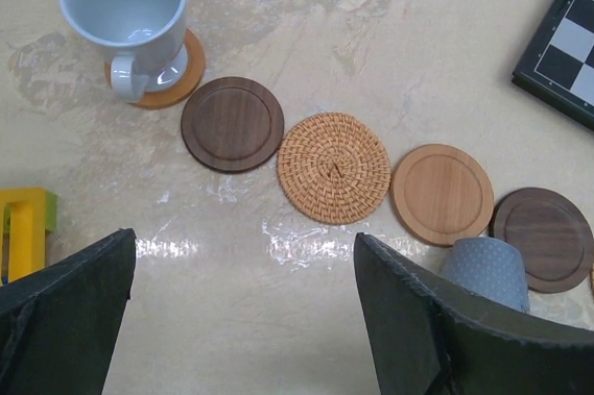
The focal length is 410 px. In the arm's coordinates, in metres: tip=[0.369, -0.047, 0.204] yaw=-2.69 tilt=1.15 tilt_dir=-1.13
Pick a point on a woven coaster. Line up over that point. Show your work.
Woven coaster: pixel (333, 162)
Going straight down, the gripper lands at: (247, 273)
Offset right in the image ≈ 0.072 m
Offset up in the image ≈ 0.093 m
Image right, in the arm's axes = (cos(yaw), sin(yaw)) = (cos(-2.69), sin(-2.69)) = (-0.900, -0.436)
Image up, in the arm's axes = (-sin(yaw), cos(yaw)) = (0.436, -0.900)
Move = offset right × image right + offset up × image up = 0.072 × (-0.900, -0.436) + 0.093 × (0.436, -0.900) = (-0.024, -0.115) m
Target = tip + move = (0.369, -0.047) + (-0.024, -0.115) = (0.345, -0.162) m
Distance to move = √((-0.024)² + (-0.115)²) = 0.117 m
Already lined up (within 0.02 m)? 0.117 ≥ 0.02, so no
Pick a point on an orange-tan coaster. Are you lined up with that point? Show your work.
Orange-tan coaster: pixel (161, 99)
Going straight down, the gripper lands at: (247, 273)
Offset right in the image ≈ -0.079 m
Offset up in the image ≈ 0.147 m
Image right, in the arm's axes = (cos(yaw), sin(yaw)) = (cos(-2.69), sin(-2.69)) = (-0.900, -0.436)
Image up, in the arm's axes = (-sin(yaw), cos(yaw)) = (0.436, -0.900)
Move = offset right × image right + offset up × image up = -0.079 × (-0.900, -0.436) + 0.147 × (0.436, -0.900) = (0.135, -0.098) m
Target = tip + move = (0.369, -0.047) + (0.135, -0.098) = (0.504, -0.145) m
Distance to move = √(0.135² + (-0.098)²) = 0.167 m
Lined up (within 0.02 m)? 0.167 ≥ 0.02, so no
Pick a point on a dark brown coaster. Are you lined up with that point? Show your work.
Dark brown coaster: pixel (233, 117)
Going straight down, the gripper lands at: (247, 273)
Offset right in the image ≈ -0.015 m
Offset up in the image ≈ 0.133 m
Image right, in the arm's axes = (cos(yaw), sin(yaw)) = (cos(-2.69), sin(-2.69)) = (-0.900, -0.436)
Image up, in the arm's axes = (-sin(yaw), cos(yaw)) = (0.436, -0.900)
Move = offset right × image right + offset up × image up = -0.015 × (-0.900, -0.436) + 0.133 × (0.436, -0.900) = (0.071, -0.113) m
Target = tip + move = (0.369, -0.047) + (0.071, -0.113) = (0.440, -0.160) m
Distance to move = √(0.071² + (-0.113)²) = 0.133 m
Lined up (within 0.02 m)? 0.133 ≥ 0.02, so no
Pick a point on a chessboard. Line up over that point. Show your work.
Chessboard: pixel (555, 68)
Going straight down, the gripper lands at: (247, 273)
Offset right in the image ≈ 0.280 m
Offset up in the image ≈ 0.183 m
Image right, in the arm's axes = (cos(yaw), sin(yaw)) = (cos(-2.69), sin(-2.69)) = (-0.900, -0.436)
Image up, in the arm's axes = (-sin(yaw), cos(yaw)) = (0.436, -0.900)
Move = offset right × image right + offset up × image up = 0.280 × (-0.900, -0.436) + 0.183 × (0.436, -0.900) = (-0.172, -0.287) m
Target = tip + move = (0.369, -0.047) + (-0.172, -0.287) = (0.197, -0.334) m
Distance to move = √((-0.172)² + (-0.287)²) = 0.335 m
Already lined up (within 0.02 m)? 0.335 ≥ 0.02, so no
